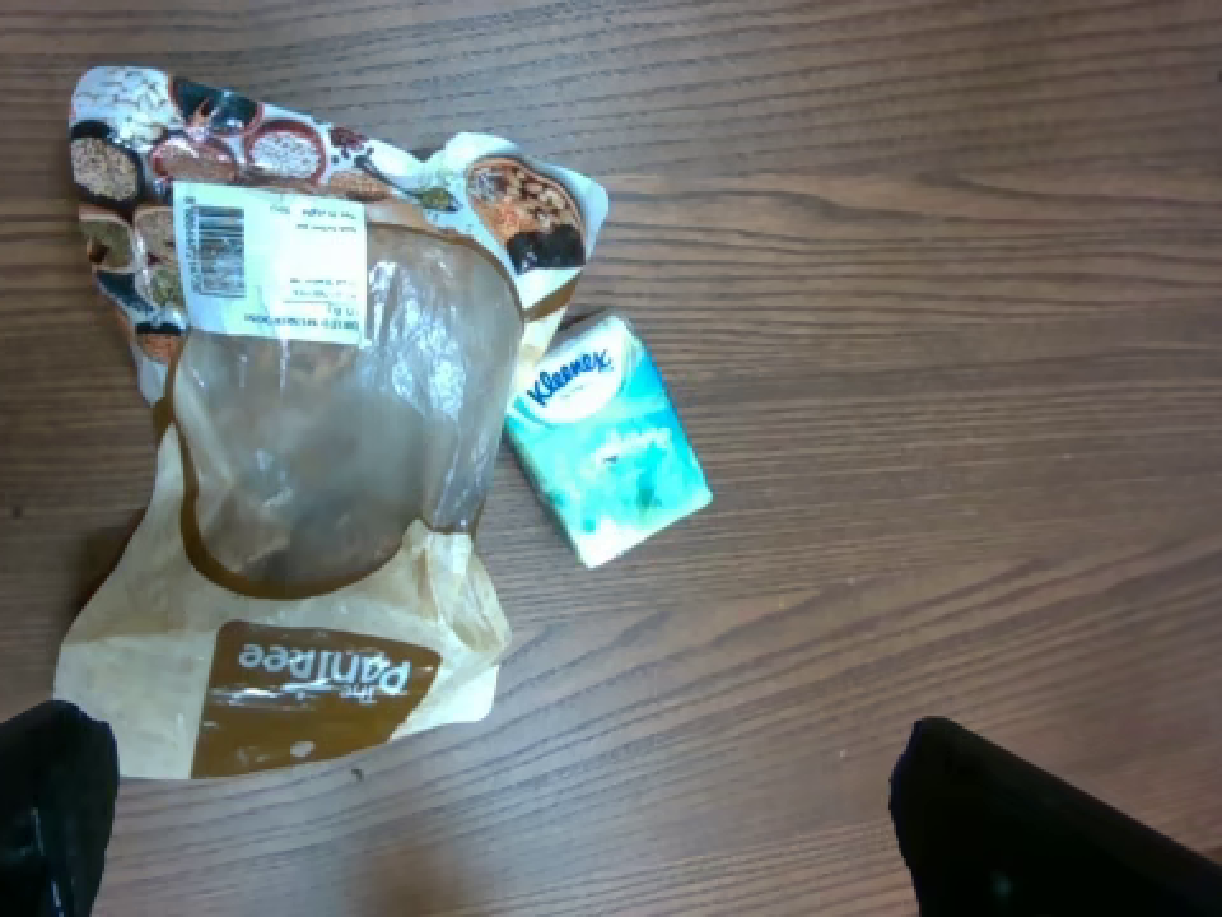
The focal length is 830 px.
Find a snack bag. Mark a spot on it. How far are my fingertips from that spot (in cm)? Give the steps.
Where the fingertips would meet: at (490, 754), depth: about 9.5 cm
Snack bag: at (332, 276), depth: about 22.0 cm
Ahead = object depth - fingertip depth = 22.0 - 9.5 = 12.5 cm
Right of the fingertips: about -4.3 cm
Down from the fingertips: about -8.3 cm
Straight-line distance = sqrt(ahead^2 + right^2 + down^2) = sqrt(12.5^2 + (-4.3)^2 + (-8.3)^2) = 15.6 cm
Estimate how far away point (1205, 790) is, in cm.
43.5
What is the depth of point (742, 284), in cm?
30.4
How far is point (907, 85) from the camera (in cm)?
30.0
